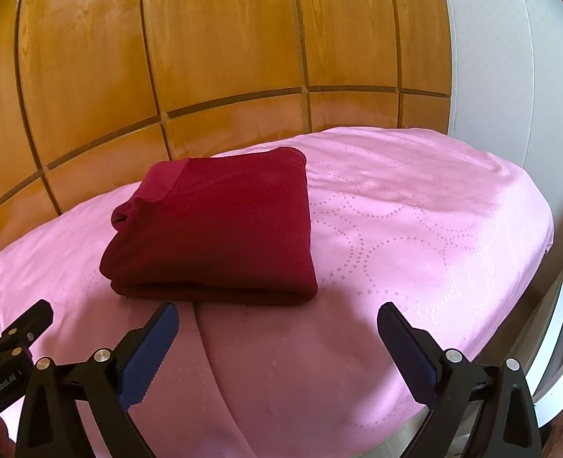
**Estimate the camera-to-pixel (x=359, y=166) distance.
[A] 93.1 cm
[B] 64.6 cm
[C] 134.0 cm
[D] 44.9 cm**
[D] 44.9 cm

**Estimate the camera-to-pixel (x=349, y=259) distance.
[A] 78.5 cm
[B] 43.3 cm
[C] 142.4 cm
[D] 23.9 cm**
[D] 23.9 cm

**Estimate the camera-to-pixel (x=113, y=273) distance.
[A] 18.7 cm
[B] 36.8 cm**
[A] 18.7 cm

